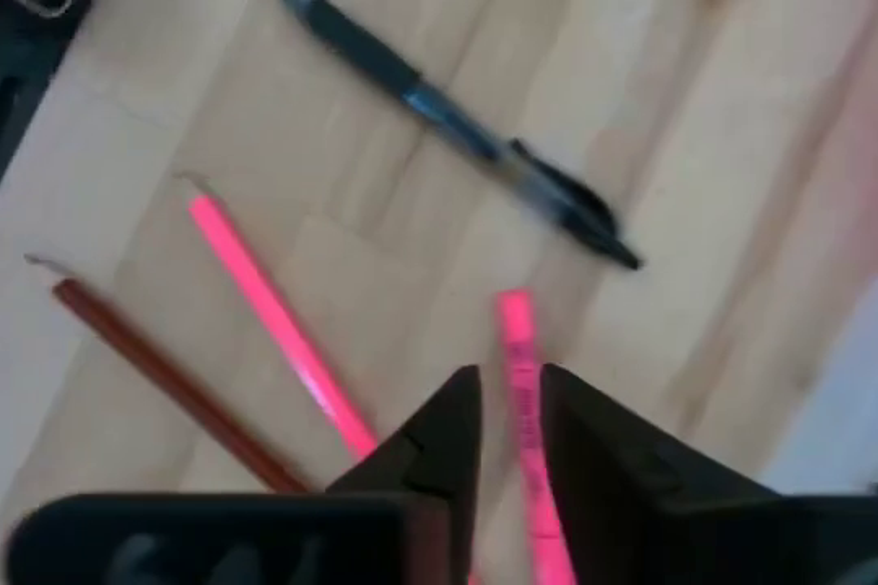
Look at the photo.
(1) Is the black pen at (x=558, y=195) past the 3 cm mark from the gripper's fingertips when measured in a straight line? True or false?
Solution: true
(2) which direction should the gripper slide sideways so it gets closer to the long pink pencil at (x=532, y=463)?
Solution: right
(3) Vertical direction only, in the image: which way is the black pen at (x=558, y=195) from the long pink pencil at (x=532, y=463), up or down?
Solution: up
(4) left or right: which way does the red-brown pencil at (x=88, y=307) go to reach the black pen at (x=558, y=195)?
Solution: right
